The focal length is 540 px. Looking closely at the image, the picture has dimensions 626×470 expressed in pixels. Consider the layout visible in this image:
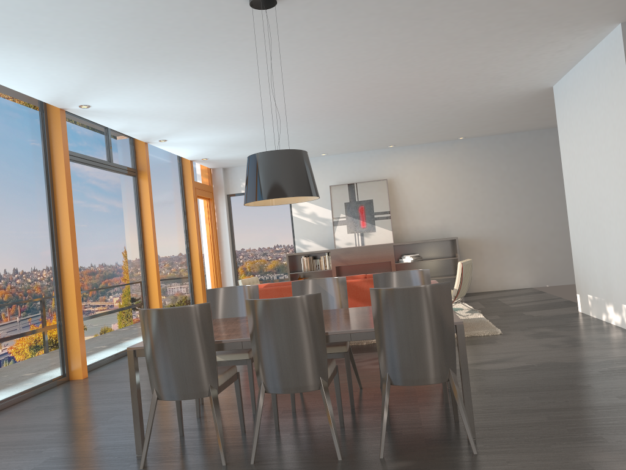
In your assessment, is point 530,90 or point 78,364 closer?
point 78,364

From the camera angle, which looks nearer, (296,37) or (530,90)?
(296,37)

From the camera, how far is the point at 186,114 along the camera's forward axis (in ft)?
23.5

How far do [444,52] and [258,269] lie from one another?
23.3 ft

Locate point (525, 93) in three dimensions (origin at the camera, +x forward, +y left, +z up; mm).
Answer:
(7818, -3063, 1973)

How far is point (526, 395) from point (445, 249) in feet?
23.4

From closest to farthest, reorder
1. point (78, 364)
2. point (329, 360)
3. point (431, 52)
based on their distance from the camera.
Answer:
1. point (329, 360)
2. point (431, 52)
3. point (78, 364)

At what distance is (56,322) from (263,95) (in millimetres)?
3573

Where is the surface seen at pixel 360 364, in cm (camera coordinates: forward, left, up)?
(556, -49, -137)

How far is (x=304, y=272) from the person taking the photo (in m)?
10.9

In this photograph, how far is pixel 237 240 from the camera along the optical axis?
1185 cm

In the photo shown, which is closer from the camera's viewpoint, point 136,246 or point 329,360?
point 329,360

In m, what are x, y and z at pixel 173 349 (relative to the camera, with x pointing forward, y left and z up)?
(3.30, 0.85, -0.73)

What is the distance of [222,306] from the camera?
15.8ft

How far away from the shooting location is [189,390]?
10.9ft

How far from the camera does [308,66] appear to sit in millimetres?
5725

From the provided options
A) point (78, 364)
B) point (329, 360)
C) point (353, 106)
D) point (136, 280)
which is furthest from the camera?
point (136, 280)

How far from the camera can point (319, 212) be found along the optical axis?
37.8 feet

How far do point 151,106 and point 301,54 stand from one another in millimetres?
2273

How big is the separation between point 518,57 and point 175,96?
3.95 meters

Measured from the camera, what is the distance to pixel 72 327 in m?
6.25

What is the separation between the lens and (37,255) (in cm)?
595

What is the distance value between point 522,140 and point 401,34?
681 centimetres
